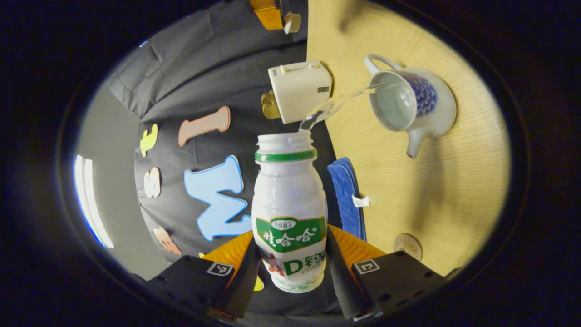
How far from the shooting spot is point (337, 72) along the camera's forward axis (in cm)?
28.0

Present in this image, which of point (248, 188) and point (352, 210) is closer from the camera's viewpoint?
point (352, 210)

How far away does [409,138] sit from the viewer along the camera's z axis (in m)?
0.155

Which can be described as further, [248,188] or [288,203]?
[248,188]

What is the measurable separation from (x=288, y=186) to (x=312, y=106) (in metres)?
0.398

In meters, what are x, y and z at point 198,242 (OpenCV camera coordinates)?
(-0.471, 0.430, 0.528)

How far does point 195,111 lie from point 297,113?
0.535 metres

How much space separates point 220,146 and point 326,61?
0.519 m

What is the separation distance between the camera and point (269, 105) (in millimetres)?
430

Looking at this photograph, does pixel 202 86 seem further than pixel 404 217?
Yes

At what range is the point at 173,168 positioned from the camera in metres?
0.549

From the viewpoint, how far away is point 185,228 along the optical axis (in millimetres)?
533

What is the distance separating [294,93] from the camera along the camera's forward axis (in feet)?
1.095

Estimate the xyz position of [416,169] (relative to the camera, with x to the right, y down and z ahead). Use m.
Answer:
(0.186, 0.004, 0.157)

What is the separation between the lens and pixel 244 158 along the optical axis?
532 millimetres

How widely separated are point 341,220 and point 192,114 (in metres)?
0.895

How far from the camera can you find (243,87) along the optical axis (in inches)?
21.41
